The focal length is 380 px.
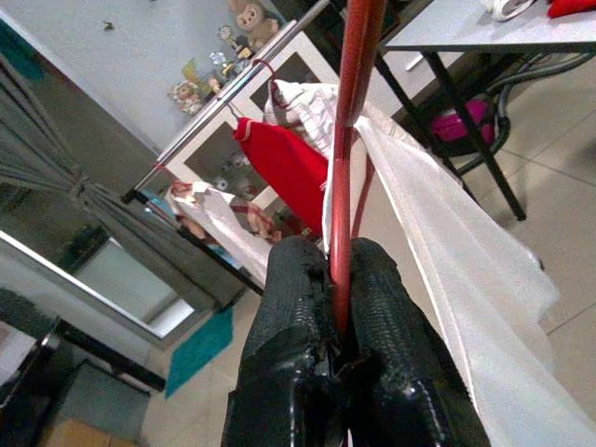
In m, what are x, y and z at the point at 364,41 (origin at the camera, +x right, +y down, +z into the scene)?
(0.012, -0.030, 0.064)

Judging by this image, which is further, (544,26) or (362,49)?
(544,26)

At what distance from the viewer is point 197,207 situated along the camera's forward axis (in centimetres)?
108.0

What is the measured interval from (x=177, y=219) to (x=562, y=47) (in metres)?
0.96

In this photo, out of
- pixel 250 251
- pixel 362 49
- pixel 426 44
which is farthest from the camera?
pixel 250 251

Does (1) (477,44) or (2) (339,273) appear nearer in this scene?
(2) (339,273)

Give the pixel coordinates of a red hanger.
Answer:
(348,138)

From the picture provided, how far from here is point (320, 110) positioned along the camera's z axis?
2.984 ft

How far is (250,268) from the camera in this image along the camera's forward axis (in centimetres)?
118.8

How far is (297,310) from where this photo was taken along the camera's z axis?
0.06 m

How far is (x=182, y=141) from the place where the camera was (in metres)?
1.03

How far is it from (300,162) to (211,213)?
316 mm

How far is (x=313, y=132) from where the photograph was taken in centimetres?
93.4

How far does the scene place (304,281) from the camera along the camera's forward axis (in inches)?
2.78

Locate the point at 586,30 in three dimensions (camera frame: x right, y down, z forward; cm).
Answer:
(36.0, -23.3, 46.6)

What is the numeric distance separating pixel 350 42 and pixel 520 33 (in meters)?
0.65

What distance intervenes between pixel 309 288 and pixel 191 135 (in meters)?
1.04

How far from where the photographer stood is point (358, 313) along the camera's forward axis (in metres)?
0.07
